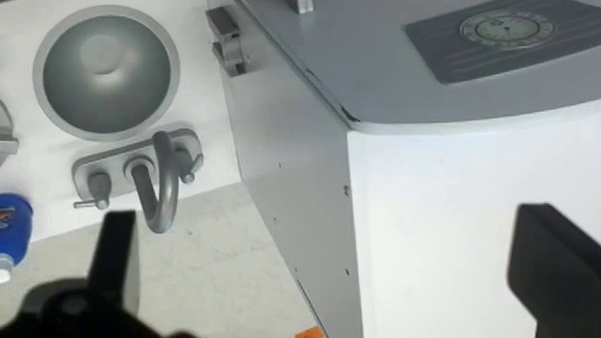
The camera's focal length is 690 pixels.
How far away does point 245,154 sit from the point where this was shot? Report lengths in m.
The camera is 0.790 m from point 245,154.
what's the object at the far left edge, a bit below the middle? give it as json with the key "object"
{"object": "blue bottle"}
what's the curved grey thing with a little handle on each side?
a faucet
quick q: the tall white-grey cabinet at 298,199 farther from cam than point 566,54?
Yes
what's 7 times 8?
7 times 8 is 56.
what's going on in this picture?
a gripper's dark fingers are over a small kitchen-like setup with a round grey sink, a grey faucet and a white and grey cabinet-like unit.
